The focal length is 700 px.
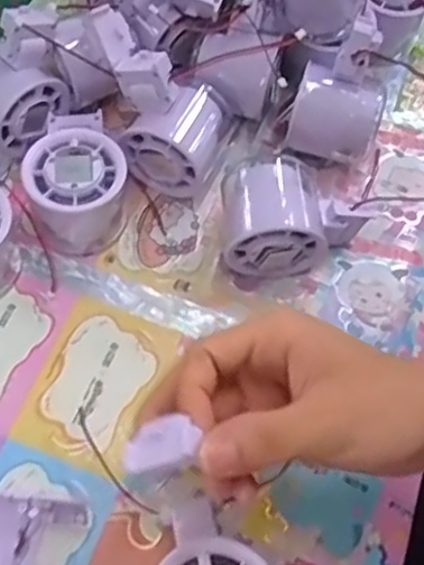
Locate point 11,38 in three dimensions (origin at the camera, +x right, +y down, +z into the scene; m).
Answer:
(-0.119, -0.145, 0.405)

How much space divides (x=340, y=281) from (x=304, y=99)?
116 mm

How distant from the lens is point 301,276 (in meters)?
0.436

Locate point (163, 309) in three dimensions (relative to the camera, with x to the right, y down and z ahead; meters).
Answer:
(-0.029, 0.016, 0.419)

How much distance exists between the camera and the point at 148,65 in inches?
15.51

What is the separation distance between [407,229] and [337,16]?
0.143 meters

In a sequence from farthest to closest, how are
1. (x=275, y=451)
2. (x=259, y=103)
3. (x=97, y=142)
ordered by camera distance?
(x=259, y=103) > (x=97, y=142) > (x=275, y=451)

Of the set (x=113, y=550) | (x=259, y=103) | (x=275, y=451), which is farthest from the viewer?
(x=259, y=103)

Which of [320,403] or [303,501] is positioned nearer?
[320,403]

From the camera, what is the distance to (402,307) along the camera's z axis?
16.99 inches

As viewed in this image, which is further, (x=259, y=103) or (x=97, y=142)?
(x=259, y=103)

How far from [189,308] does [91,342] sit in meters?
0.061

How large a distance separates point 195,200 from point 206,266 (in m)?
0.050

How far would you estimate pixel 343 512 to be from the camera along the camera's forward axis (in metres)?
0.383

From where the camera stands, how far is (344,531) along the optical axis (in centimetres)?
37.9

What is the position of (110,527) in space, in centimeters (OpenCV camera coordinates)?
(-5.2, 12.5, 36.6)

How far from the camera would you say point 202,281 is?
0.429 m

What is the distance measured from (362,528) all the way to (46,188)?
0.252 m

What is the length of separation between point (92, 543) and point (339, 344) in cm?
16.4

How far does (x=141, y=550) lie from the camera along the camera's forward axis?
36.1cm

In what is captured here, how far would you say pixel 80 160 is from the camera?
399 mm

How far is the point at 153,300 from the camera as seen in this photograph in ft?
1.382

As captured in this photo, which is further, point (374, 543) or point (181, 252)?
point (181, 252)
